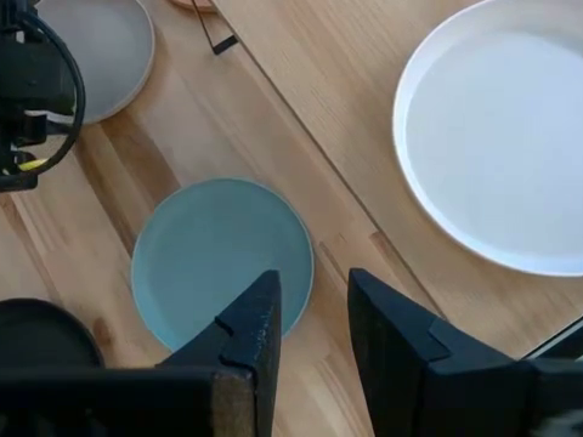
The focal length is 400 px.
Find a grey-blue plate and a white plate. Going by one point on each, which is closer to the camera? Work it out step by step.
Grey-blue plate: pixel (224, 232), depth ≈ 42.1 cm
White plate: pixel (526, 117), depth ≈ 25.8 cm
Comparison: 25.8 < 42.1
Closer to the camera: white plate
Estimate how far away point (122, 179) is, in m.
0.45
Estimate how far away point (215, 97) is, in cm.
45.6
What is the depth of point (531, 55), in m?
0.26
